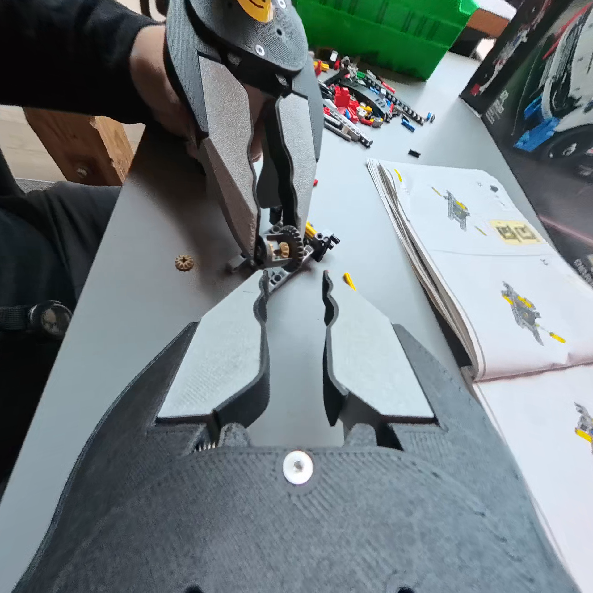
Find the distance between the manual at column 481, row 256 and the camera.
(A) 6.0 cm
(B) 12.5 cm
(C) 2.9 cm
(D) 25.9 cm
D
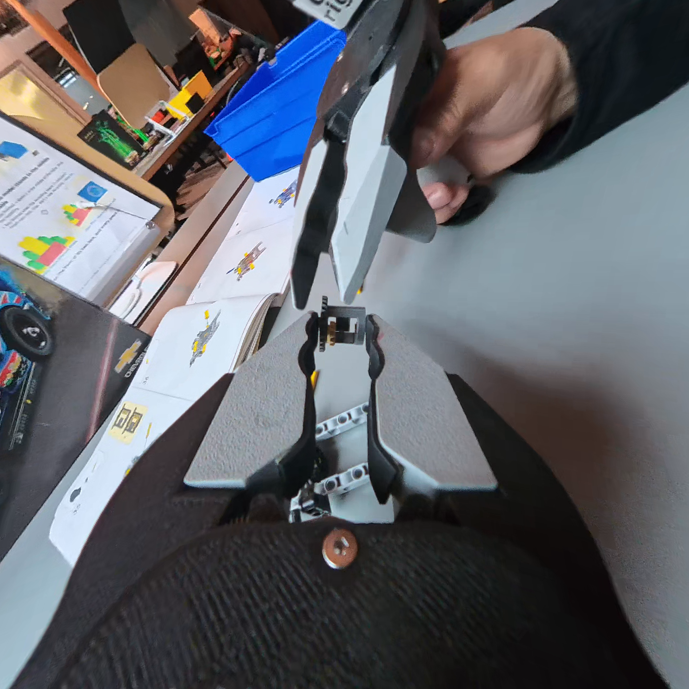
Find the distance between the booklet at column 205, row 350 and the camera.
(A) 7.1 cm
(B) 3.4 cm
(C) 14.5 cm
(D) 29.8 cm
D
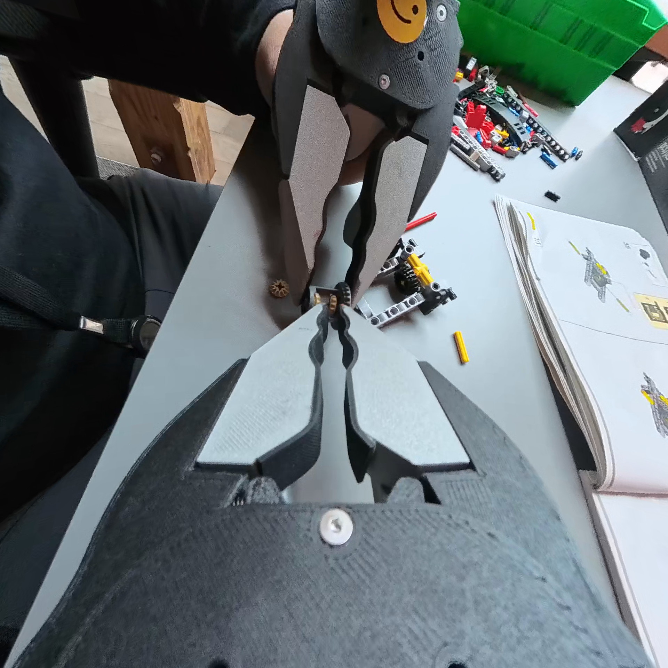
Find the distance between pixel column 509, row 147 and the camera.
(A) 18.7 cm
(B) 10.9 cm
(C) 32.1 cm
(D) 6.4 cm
C
